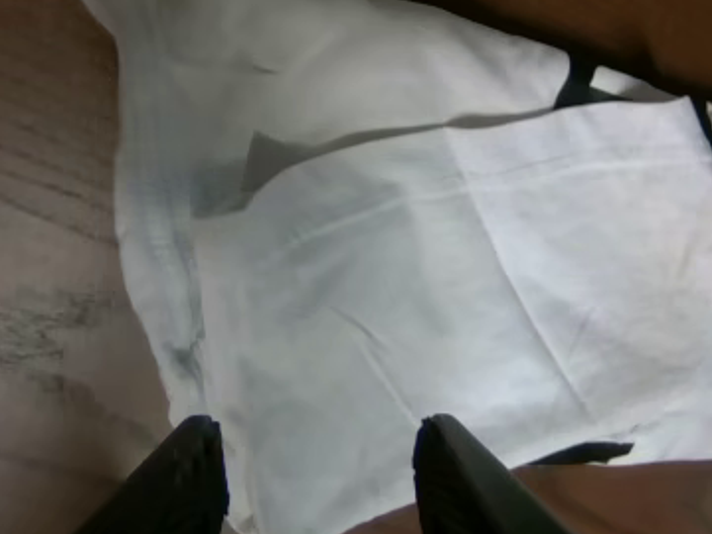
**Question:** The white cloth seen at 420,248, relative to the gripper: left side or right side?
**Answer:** right

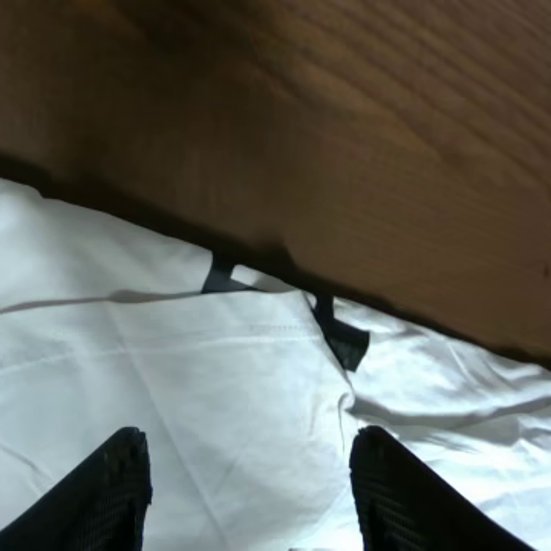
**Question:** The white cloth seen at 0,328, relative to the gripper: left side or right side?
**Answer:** left

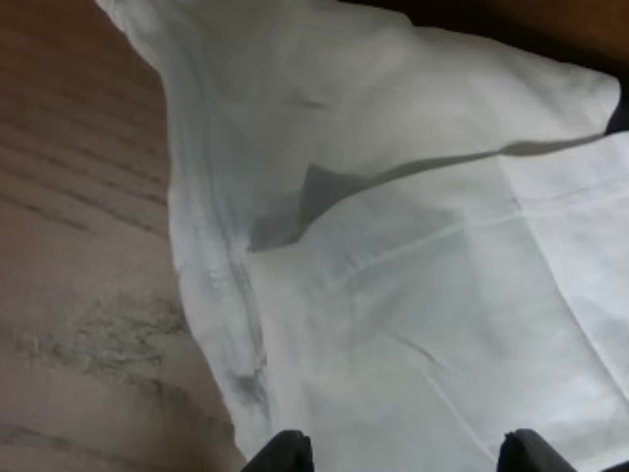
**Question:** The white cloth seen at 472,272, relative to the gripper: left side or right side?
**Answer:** right

